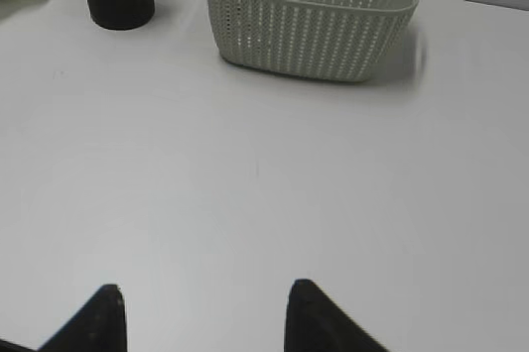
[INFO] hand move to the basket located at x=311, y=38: right 105 millimeters; up 38 millimeters; forward 395 millimeters
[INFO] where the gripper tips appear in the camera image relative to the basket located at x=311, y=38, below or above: below
